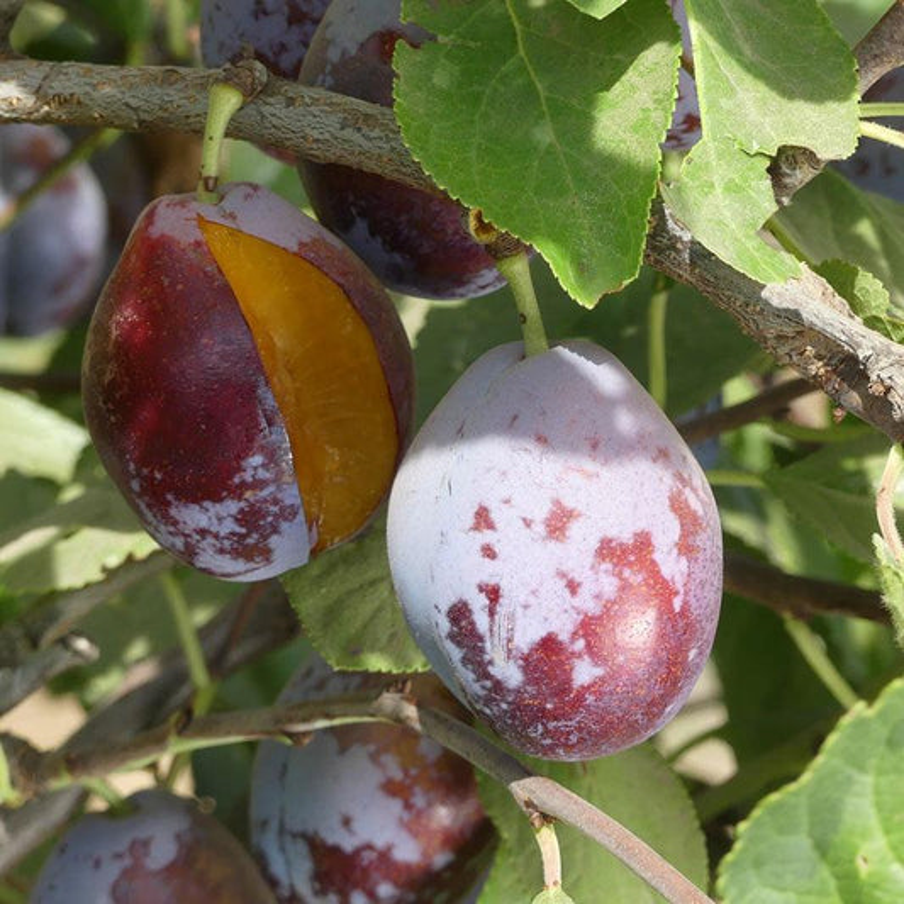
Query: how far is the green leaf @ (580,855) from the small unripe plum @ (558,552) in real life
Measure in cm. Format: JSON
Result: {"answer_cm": 7.1}
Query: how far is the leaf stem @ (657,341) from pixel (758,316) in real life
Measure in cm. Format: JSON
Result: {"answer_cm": 8.2}
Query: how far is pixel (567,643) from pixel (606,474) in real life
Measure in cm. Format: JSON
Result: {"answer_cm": 2.0}
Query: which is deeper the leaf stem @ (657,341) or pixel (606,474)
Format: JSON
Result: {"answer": "leaf stem @ (657,341)"}
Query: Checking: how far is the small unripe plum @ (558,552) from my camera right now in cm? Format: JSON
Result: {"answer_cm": 27.1}
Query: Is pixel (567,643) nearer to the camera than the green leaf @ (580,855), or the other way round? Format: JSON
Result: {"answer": "pixel (567,643)"}
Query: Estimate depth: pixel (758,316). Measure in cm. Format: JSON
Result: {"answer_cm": 26.9}
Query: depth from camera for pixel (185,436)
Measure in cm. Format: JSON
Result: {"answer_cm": 29.2}
